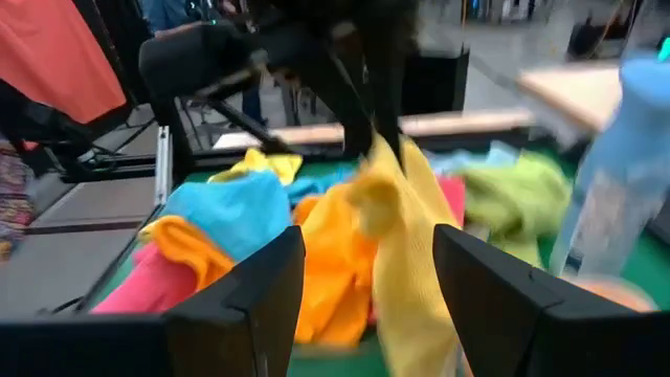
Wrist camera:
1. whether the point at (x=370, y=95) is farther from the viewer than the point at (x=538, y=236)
no
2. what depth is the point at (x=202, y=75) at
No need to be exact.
16 cm
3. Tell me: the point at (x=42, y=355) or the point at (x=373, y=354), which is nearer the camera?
the point at (x=42, y=355)
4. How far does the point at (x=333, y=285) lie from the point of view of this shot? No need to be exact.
36 cm
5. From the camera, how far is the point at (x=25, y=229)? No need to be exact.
217 cm
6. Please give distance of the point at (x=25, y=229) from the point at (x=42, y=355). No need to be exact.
291 cm
